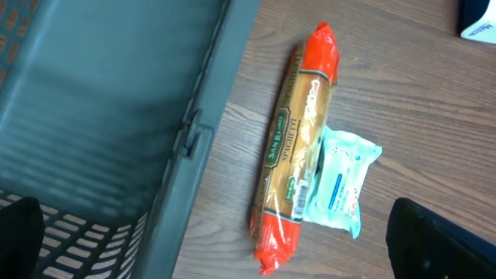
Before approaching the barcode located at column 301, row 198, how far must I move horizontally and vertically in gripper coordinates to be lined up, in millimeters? The sideways and vertical offset from the gripper's axis to the barcode located at column 301, row 198 is 109 millimeters to the right and 204 millimeters down.
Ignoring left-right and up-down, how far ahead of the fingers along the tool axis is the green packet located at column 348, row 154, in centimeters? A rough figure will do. About 28 centimeters, forward only.
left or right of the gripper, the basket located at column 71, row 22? The basket located at column 71, row 22? left.
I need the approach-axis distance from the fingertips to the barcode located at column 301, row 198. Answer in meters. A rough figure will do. 0.23 meters forward.
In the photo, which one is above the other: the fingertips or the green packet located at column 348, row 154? In the photo, the green packet located at column 348, row 154 is above the fingertips.
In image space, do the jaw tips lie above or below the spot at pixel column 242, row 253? In the photo, the jaw tips are above the spot at pixel column 242, row 253.
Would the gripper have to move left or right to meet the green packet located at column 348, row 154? Right!
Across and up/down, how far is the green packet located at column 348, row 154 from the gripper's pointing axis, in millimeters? Shift 178 millimeters to the right and 177 millimeters down.
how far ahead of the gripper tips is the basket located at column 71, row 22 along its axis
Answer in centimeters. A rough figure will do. Approximately 37 centimeters.
